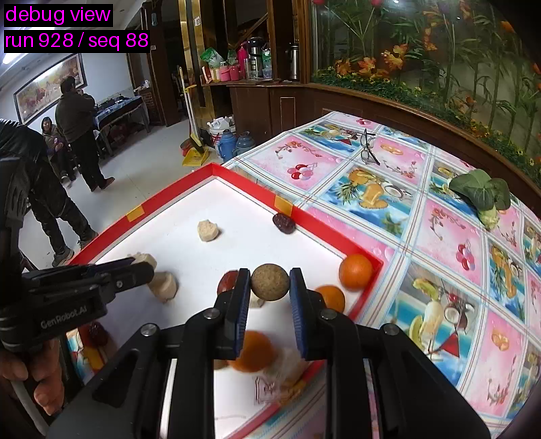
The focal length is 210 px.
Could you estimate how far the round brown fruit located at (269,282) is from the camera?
About 11.2 centimeters

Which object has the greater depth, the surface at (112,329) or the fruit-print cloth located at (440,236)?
The fruit-print cloth located at (440,236)

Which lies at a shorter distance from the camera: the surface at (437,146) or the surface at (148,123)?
The surface at (437,146)

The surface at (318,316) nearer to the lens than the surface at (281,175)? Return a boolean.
True

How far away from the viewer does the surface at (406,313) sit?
About 14.8 centimeters

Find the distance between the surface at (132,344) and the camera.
About 5.3 centimeters

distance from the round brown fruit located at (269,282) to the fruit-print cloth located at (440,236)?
About 24.2 centimeters

